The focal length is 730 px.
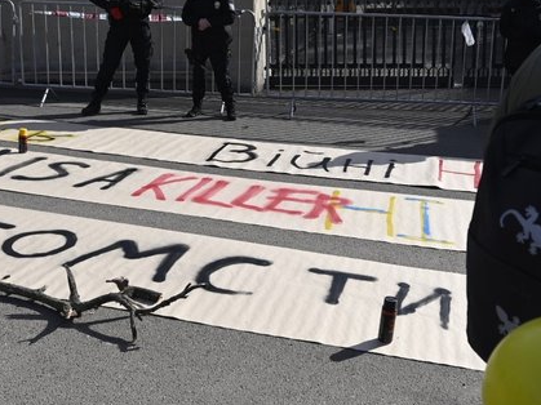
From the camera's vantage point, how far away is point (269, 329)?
375 centimetres

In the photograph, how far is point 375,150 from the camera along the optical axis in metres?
7.58

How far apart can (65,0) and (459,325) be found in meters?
9.41

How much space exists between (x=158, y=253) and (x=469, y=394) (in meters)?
2.16

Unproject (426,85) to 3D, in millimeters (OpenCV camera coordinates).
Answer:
(2489, -1862, 11392)

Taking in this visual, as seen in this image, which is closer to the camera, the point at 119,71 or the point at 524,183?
the point at 524,183

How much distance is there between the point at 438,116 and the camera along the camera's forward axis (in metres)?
9.54

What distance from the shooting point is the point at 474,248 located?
1638 millimetres

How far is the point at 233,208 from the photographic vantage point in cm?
556

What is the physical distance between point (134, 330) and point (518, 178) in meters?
2.57

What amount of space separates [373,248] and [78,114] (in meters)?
5.24

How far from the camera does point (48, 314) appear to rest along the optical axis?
3853 mm

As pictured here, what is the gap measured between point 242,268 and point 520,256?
3075mm

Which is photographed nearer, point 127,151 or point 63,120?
point 127,151

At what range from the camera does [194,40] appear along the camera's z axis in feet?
28.1

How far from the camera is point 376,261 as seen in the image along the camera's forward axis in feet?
15.3

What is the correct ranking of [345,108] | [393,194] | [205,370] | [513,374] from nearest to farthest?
[513,374], [205,370], [393,194], [345,108]

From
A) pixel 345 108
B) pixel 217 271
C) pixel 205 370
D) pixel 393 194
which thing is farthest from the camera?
pixel 345 108

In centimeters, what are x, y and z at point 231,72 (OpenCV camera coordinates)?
(-57, -194, 1079)

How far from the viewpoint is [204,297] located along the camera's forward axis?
4.07 metres

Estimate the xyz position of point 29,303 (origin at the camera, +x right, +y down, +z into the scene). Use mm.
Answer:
(-1267, 528, 3959)

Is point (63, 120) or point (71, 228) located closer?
point (71, 228)

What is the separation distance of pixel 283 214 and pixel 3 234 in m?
1.93
